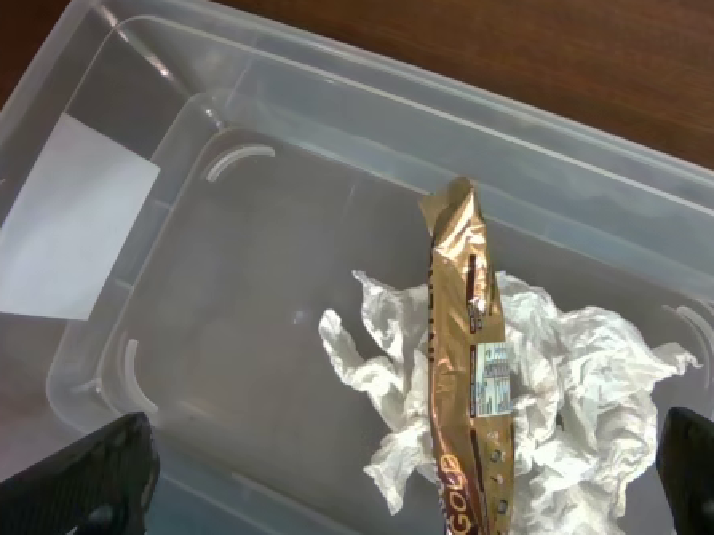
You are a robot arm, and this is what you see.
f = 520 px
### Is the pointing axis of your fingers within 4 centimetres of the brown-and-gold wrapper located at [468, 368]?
No

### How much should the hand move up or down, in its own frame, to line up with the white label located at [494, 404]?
Move the gripper 7.7 centimetres down.

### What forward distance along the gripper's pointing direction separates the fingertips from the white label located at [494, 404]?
That'd be 9.4 centimetres.

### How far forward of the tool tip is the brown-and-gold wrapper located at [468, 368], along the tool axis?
Still 9.8 centimetres.

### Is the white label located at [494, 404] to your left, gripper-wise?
No

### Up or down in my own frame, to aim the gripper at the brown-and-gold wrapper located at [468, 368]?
Go down.

